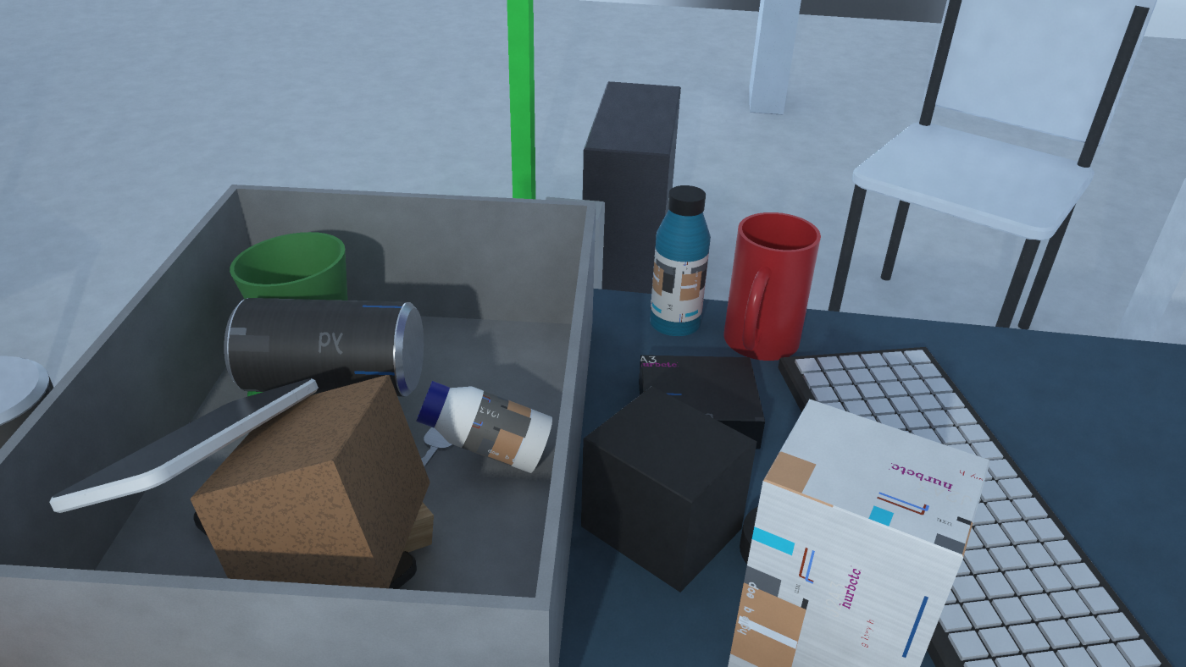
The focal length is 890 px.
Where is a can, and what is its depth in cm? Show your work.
Location: (323, 343)
Endpoints: (224, 344), (423, 349)
Span in the image = sqrt((423 - 224)**2 + (349 - 344)**2) = 199 px
Real span ~ 13.1 cm
Distance from the camera = focal length * real span / span in the image = 890 * 13.1 / 199 = 58.6 cm
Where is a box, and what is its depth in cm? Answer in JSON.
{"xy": [665, 485], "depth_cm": 52.1}
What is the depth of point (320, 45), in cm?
406.7
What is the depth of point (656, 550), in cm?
55.4
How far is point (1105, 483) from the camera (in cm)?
64.6
